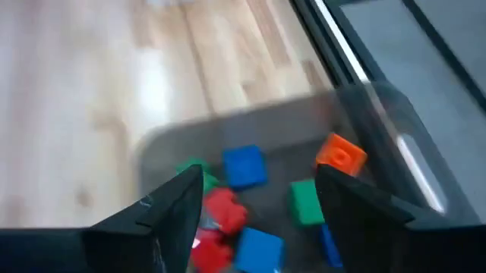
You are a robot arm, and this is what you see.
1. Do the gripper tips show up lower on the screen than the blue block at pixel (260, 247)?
Nope.
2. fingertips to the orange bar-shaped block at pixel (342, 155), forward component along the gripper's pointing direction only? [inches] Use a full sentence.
The approach-axis offset between the TCP and the orange bar-shaped block at pixel (342, 155) is 3.9 inches.
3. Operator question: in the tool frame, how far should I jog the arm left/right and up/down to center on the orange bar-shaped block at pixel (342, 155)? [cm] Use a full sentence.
The in-plane displacement from the gripper axis to the orange bar-shaped block at pixel (342, 155) amounts to 7.6 centimeters to the right and 3.6 centimeters down.
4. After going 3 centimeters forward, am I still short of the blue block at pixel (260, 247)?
yep
